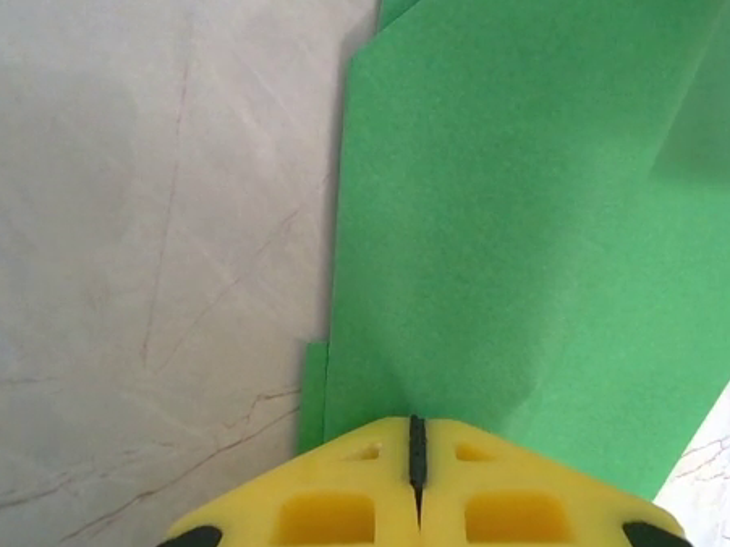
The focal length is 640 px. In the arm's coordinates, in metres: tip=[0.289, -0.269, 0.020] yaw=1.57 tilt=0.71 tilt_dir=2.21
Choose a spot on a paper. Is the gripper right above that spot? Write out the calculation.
Paper: pixel (552, 180)
Spot straight below the gripper: (404, 447)
Gap right in the picture ≈ 0.021 m
Gap up in the picture ≈ 0.040 m
Picture right, in the arm's axes = (cos(yaw), sin(yaw)) = (cos(1.57), sin(1.57)) = (0.001, 1.000)
Picture up, in the arm's axes = (-sin(yaw), cos(yaw)) = (-1.000, 0.001)
Move = gap right * picture right + gap up * picture up = 0.021 * (0.001, 1.000) + 0.040 * (-1.000, 0.001) = (-0.040, 0.021) m
Goal = tip + move = (0.289, -0.269) + (-0.040, 0.021) = (0.249, -0.248) m
Distance to move = sqrt((-0.040)^2 + 0.021^2) = 0.045 m
Lined up (within 0.02 m)? 0.045 >= 0.02, so no
